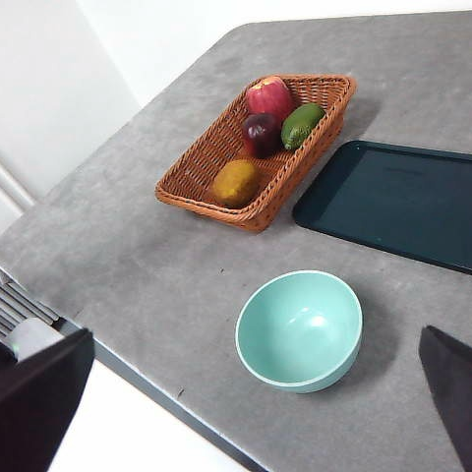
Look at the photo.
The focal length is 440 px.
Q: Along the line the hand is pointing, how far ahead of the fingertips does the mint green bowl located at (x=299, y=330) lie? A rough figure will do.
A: 11 in forward.
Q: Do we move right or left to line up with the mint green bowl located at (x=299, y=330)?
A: Right.
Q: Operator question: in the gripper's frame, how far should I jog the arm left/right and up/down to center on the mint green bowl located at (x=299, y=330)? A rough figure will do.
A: 2 in right, 7 in down.
